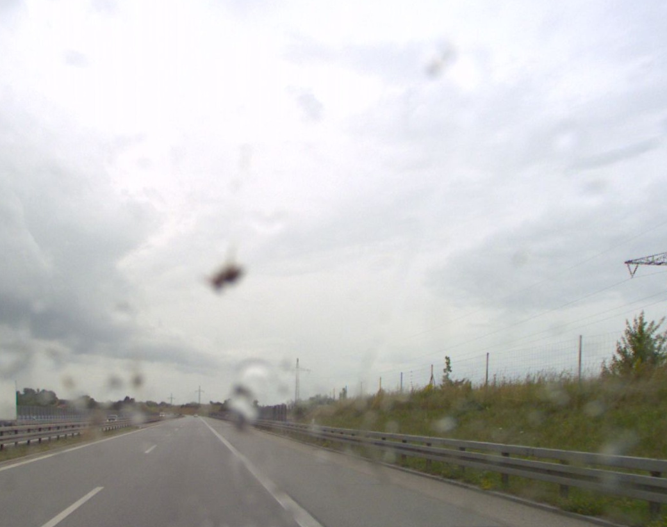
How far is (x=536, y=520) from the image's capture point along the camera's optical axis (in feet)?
29.7

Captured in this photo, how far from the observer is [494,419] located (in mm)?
18914

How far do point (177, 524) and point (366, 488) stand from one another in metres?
5.26

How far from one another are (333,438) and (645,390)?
13.8 meters

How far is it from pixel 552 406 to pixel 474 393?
19.6 feet

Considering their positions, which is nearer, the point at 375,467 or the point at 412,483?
the point at 412,483

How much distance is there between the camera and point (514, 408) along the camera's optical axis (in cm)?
1913

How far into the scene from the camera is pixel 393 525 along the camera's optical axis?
8112 millimetres

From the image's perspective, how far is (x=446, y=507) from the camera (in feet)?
32.3

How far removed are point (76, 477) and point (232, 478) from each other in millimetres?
3847

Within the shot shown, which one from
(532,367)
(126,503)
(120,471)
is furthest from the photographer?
(532,367)

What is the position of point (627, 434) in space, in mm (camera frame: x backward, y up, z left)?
(-12881, -3263, -5364)

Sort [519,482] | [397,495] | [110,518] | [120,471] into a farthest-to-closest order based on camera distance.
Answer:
1. [120,471]
2. [519,482]
3. [397,495]
4. [110,518]

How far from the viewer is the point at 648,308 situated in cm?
2612

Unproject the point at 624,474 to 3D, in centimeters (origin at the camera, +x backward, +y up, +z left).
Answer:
(-1111, -347, -465)

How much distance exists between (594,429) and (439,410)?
405 inches

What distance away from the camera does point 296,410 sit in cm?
5514

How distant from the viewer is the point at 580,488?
1120 centimetres

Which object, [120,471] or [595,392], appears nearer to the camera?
[120,471]

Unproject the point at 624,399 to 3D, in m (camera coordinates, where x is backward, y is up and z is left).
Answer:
(-15.32, -3.08, -6.22)

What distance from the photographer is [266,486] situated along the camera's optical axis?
12171mm

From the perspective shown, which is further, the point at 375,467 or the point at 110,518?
the point at 375,467

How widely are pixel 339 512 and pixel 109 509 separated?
142 inches
